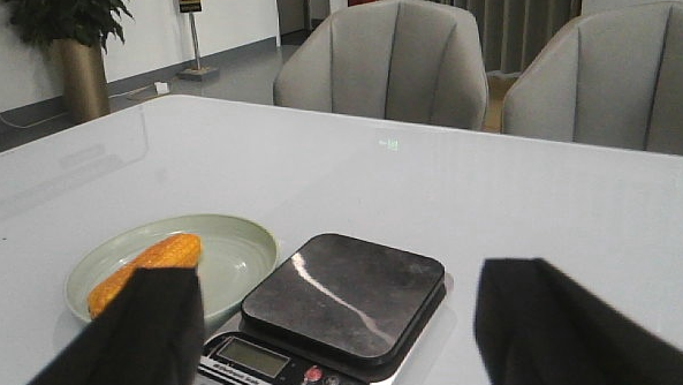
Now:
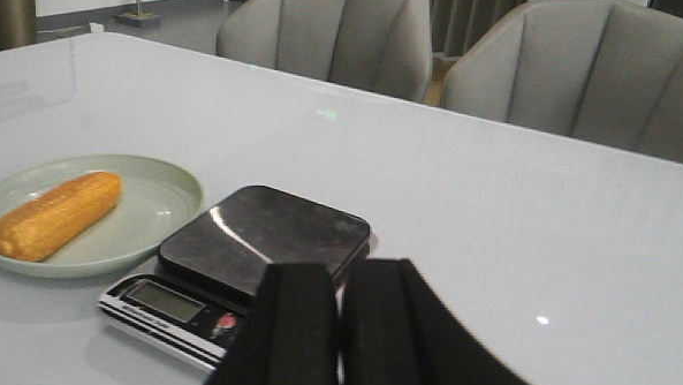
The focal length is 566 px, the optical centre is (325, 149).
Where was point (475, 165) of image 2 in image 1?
[544, 190]
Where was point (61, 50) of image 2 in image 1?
[133, 117]
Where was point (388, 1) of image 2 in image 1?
[436, 33]
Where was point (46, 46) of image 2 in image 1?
[119, 114]
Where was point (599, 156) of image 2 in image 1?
[677, 167]
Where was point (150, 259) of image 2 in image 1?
[234, 316]
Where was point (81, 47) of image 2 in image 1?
[150, 111]
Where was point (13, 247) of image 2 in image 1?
hidden
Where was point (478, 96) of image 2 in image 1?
[540, 116]
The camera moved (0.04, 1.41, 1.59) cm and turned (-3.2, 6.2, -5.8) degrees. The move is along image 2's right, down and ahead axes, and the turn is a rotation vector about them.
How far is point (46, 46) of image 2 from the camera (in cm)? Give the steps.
Same point in image 1: (119, 114)
Lens distortion: small
With the camera's turn undone = (119, 114) rotated by (3.2, -6.2, 5.8) degrees = (52, 55)
Shift in y = 55 - 46 = 9 px, too small to triangulate
Estimated depth ≈ 105.4 cm
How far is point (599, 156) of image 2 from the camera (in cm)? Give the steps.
Same point in image 1: (677, 167)
Lens distortion: small
With the camera's turn undone = (677, 167) rotated by (3.2, -6.2, 5.8) degrees = (595, 166)
Shift in y = 166 - 156 = 10 px
Pixels from centre = 166 - 149 = 17 px
Depth = (focal length * move down - pixels from centre * move ahead) / shift = (566 * 1.41 - 17 * 1.59) / 10 = (798.06 - 27.03) / 10 = 771.03 / 10 = 77.1 cm
